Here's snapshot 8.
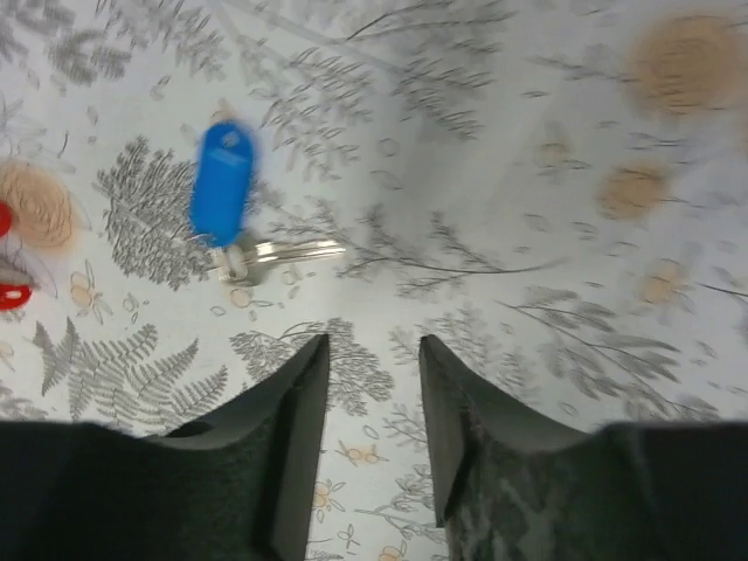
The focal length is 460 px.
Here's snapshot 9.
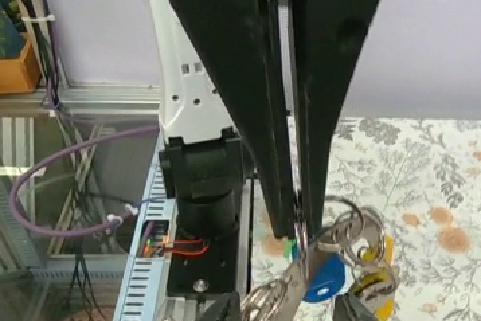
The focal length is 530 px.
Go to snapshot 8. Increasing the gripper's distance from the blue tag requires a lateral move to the right.
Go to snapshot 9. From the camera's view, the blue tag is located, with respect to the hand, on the right.
